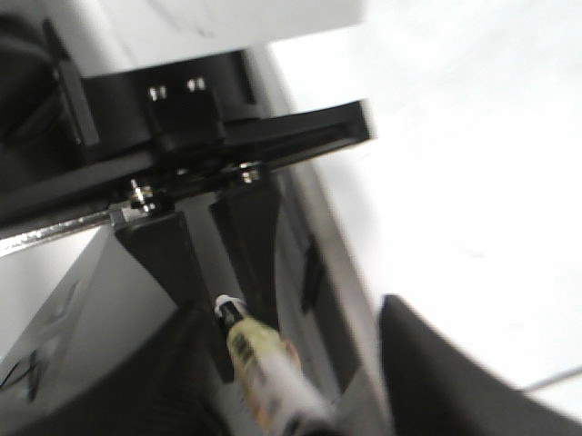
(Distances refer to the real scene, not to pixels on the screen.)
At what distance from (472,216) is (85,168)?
208 mm

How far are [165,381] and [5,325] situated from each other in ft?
1.43

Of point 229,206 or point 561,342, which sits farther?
point 561,342

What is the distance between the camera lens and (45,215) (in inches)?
6.08

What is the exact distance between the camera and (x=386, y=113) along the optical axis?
0.32 metres

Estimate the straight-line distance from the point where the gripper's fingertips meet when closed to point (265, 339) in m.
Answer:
0.03

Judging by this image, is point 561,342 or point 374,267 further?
point 374,267

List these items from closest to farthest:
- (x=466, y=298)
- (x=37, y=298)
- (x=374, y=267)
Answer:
(x=466, y=298) < (x=374, y=267) < (x=37, y=298)

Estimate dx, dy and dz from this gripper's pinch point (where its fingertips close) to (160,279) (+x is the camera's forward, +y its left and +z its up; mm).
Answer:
(50, 51, 5)

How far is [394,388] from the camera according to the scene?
9.9cm

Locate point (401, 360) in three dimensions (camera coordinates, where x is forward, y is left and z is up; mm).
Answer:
(93, -22, -31)

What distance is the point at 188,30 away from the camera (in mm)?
130

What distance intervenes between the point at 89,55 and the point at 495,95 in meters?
0.24

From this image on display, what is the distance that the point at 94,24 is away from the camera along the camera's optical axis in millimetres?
109

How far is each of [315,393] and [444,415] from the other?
0.210ft

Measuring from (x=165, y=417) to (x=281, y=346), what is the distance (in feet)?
0.22

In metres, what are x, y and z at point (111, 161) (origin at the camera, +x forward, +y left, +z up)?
(0.152, 0.062, 0.016)

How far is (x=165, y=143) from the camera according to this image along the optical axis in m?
0.15

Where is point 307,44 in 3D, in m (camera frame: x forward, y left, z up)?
(0.387, -0.011, 0.142)

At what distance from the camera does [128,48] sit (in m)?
0.11

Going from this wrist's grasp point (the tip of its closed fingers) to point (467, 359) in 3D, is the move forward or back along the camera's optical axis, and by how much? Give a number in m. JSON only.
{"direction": "back", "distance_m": 0.038}

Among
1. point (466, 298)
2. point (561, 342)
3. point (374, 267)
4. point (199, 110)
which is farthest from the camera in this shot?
point (374, 267)

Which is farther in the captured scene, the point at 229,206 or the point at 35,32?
the point at 35,32

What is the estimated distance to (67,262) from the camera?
0.43m

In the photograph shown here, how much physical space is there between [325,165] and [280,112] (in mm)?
73

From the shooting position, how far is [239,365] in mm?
146

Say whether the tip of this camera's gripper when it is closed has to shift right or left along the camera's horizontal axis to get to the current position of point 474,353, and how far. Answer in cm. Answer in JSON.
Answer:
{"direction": "right", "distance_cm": 9.6}
